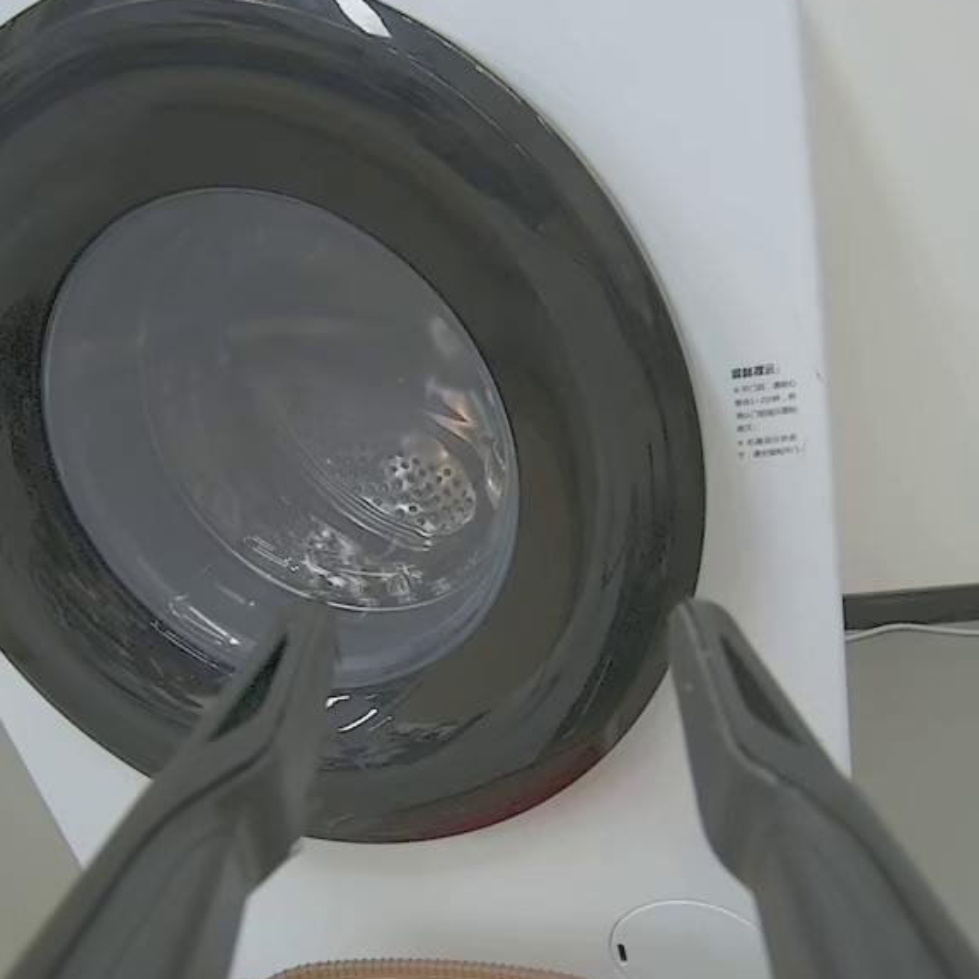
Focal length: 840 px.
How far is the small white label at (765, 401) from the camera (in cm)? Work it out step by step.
Real span ≈ 4.7 cm
Endpoints: (762, 363), (771, 457)
Span in pixels = sqrt((771 - 762)^2 + (457 - 363)^2) = 94 px
Distance from the camera = focal length * real span / span in pixels = 840 * 4.7 / 94 = 42.0 cm
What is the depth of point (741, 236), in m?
0.381
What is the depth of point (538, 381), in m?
0.394
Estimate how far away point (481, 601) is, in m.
0.465
